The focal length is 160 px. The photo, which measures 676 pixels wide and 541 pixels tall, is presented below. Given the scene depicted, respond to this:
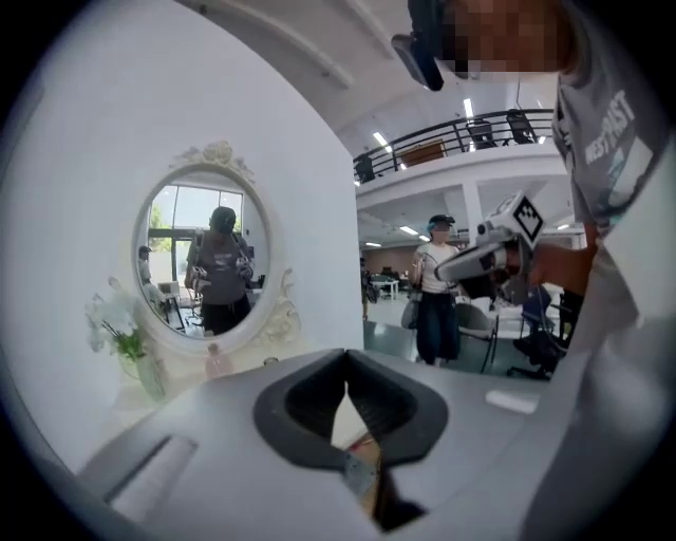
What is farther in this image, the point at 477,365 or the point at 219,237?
the point at 477,365

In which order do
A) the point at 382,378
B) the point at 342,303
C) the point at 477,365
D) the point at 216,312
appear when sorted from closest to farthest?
the point at 382,378
the point at 216,312
the point at 342,303
the point at 477,365

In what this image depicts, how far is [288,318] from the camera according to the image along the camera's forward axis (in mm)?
626

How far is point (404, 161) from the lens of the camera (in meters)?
2.463

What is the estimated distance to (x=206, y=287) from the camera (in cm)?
42.4

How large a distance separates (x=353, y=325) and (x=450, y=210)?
11.721ft

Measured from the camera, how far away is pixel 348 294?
1015mm

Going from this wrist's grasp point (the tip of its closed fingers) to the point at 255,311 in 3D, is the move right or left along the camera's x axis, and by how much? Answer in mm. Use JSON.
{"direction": "left", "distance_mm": 322}

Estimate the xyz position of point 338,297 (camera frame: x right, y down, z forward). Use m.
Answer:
(-0.014, 0.138, 0.933)

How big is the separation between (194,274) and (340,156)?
112.0cm

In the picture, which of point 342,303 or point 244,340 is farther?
point 342,303

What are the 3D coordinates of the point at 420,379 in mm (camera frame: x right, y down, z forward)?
(38, 50, 63)

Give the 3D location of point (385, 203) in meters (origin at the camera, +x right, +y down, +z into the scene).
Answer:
(0.832, -1.338, 2.816)

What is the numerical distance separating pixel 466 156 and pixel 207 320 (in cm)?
323.0

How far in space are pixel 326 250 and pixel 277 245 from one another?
31.5cm

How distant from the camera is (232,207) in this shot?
485 mm

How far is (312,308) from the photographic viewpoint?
2.472 feet

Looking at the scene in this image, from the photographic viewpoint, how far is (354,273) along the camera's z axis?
1081mm

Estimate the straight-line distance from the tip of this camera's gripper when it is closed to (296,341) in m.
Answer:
0.532

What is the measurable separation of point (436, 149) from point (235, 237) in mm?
3220

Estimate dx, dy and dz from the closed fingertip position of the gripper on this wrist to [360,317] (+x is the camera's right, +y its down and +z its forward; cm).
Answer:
(13.5, 26.1, 101.6)

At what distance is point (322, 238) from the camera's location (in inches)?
32.72

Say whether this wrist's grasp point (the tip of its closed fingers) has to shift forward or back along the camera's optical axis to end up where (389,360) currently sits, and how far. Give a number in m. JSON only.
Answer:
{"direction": "back", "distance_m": 0.022}

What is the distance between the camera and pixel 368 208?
308.7 centimetres

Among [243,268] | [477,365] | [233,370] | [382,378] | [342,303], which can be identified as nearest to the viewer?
[382,378]

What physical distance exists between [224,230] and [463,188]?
9.321 feet
